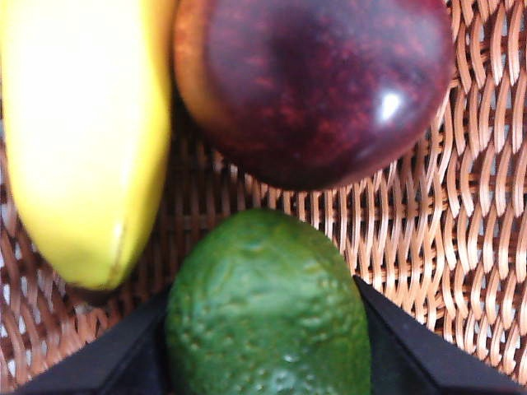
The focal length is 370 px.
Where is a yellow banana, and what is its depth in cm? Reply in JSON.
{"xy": [83, 123], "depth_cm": 8.7}
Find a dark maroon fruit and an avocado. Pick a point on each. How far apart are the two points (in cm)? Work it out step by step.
Dark maroon fruit: pixel (314, 83), depth ≈ 7.5 cm
Avocado: pixel (268, 313), depth ≈ 7.8 cm
Gap in the image plane ≈ 4.8 cm
Depth gap = 7.8 - 7.5 = 0.3 cm
Total distance = √(gap in the image plane² + depth gap²) = √(4.8² + 0.3²) = 4.8 cm
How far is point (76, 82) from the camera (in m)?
0.085
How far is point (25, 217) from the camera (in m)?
0.091
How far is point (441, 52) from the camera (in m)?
0.079
